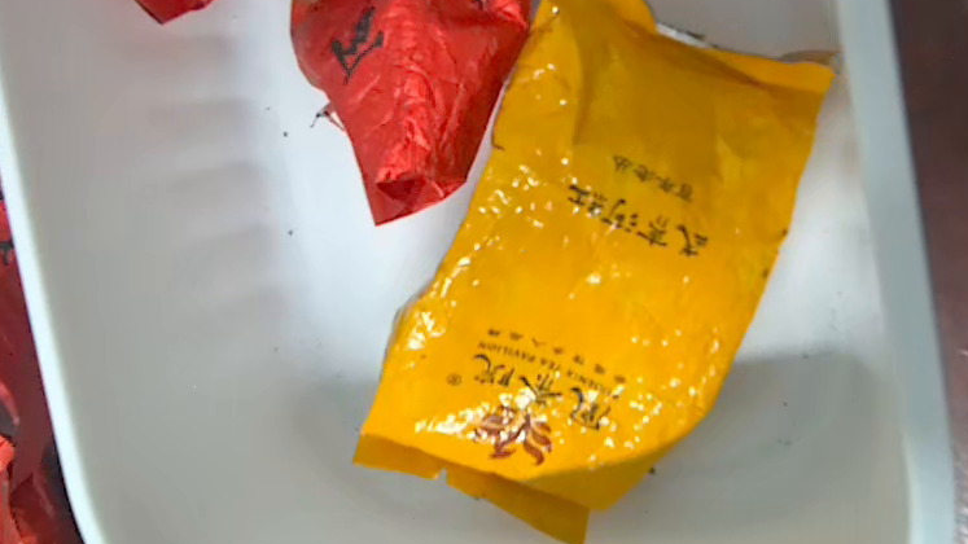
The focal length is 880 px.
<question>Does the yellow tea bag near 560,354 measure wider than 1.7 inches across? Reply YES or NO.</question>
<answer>YES.</answer>
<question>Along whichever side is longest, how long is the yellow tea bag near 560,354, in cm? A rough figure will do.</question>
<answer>About 10 centimetres, I think.</answer>
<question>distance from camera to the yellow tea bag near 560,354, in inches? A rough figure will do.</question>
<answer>About 7 inches.</answer>
